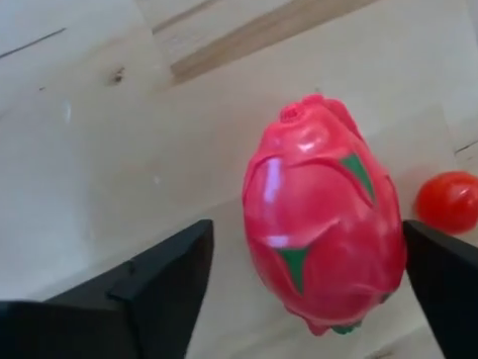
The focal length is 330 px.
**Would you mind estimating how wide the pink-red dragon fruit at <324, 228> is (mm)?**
45 millimetres.

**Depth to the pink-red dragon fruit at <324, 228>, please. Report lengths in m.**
0.082 metres.

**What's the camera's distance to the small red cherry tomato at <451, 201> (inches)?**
4.6 inches.

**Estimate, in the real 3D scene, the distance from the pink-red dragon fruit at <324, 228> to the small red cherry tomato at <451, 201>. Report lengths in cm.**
6.1 centimetres.

